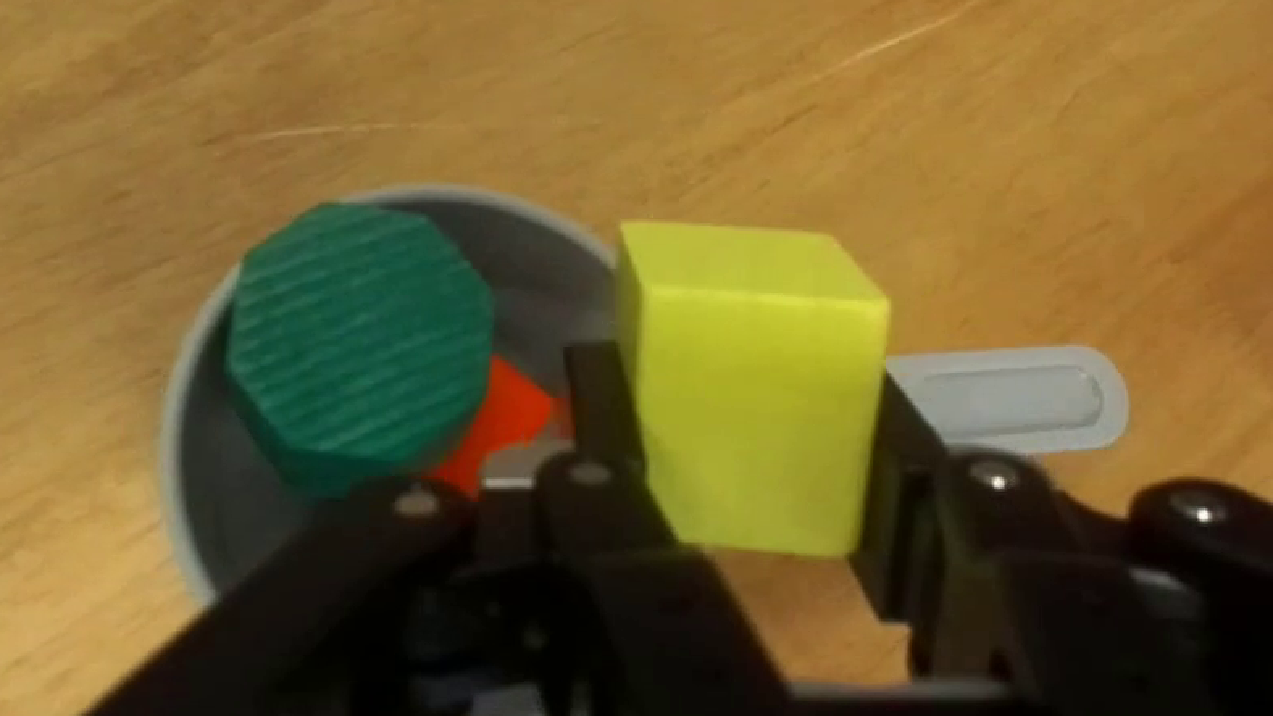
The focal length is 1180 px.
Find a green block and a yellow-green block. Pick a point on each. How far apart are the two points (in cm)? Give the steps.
Green block: pixel (358, 341), depth ≈ 16.7 cm
Yellow-green block: pixel (752, 312), depth ≈ 14.2 cm
Offset across the image ≈ 5.0 cm
Depth offset = 16.7 - 14.2 = 2.5 cm
Straight-line distance = sqrt(offset across the image^2 + depth offset^2) = sqrt(5.0^2 + 2.5^2) = 5.6 cm
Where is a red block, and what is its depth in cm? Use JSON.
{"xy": [517, 413], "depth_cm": 20.5}
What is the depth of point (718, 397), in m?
0.14
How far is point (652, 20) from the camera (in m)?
0.28
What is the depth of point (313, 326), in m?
0.17
